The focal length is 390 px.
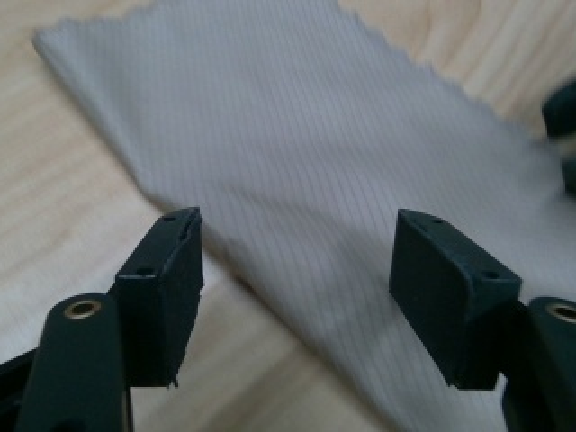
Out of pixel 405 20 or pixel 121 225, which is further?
pixel 405 20

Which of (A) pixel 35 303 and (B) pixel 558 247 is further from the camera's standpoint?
(B) pixel 558 247

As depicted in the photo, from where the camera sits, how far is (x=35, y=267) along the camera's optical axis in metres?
0.114

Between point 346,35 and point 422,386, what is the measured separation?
143 millimetres

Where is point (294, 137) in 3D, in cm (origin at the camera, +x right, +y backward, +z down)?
(0.2, -14.6, -2.9)

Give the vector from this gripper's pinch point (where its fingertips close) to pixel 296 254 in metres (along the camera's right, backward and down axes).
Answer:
(0.001, -0.010, 0.005)

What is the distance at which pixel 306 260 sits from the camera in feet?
0.406

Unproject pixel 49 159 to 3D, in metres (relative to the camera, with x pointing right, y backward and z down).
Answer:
(-0.084, -0.132, -0.020)

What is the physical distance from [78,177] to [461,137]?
0.141 meters

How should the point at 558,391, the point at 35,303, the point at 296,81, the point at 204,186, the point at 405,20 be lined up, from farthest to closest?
the point at 405,20, the point at 296,81, the point at 204,186, the point at 35,303, the point at 558,391

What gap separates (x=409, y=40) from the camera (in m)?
0.177

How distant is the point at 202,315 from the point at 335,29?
0.136m

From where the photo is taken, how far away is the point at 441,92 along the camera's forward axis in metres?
0.163

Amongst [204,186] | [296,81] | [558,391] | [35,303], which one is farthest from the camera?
[296,81]

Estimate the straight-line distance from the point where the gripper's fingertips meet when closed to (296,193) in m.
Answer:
0.026

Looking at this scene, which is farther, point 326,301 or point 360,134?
point 360,134

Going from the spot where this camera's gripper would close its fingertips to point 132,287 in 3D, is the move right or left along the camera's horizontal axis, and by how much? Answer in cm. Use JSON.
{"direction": "left", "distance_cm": 2.9}

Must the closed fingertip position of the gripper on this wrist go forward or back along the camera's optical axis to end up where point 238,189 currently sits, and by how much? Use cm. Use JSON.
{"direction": "forward", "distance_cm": 1.9}

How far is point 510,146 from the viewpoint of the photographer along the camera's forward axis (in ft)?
0.507

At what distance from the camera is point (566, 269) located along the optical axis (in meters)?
0.134

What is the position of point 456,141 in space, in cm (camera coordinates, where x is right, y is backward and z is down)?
(6.4, -15.3, -2.8)

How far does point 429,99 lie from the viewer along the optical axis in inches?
6.34

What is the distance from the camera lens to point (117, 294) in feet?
0.222

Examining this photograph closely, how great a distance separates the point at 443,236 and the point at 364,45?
0.117m

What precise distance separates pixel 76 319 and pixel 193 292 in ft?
0.102

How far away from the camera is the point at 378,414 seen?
0.354 feet

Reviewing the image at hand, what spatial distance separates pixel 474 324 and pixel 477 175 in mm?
91
